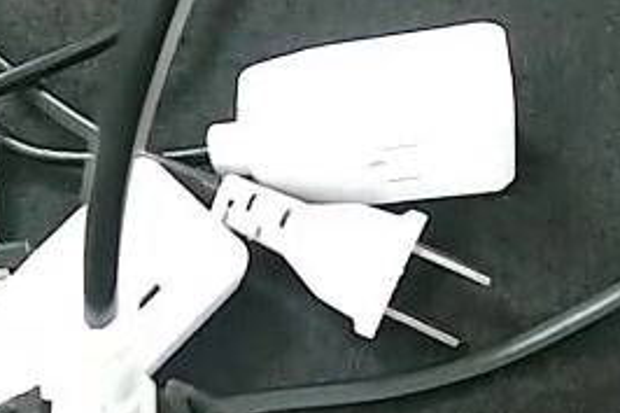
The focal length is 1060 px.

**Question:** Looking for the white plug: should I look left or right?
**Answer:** Right

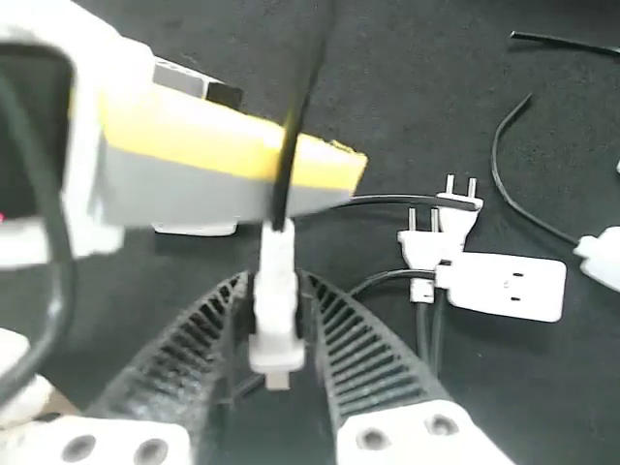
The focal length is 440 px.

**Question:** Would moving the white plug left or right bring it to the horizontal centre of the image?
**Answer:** Left

